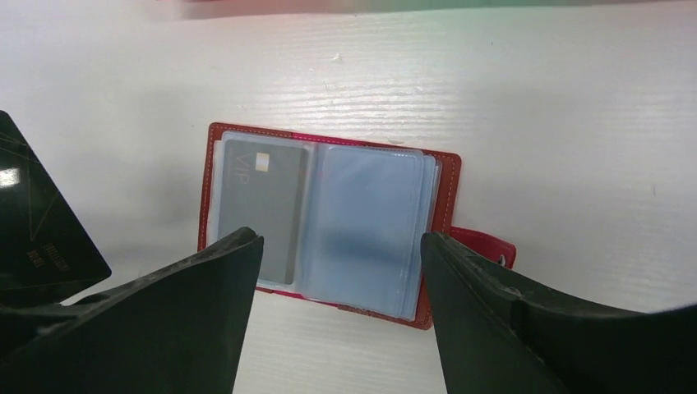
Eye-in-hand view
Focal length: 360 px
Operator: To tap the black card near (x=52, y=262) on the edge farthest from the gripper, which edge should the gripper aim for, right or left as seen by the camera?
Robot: left
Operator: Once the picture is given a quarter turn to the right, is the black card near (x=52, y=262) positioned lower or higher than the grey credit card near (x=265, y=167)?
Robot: higher
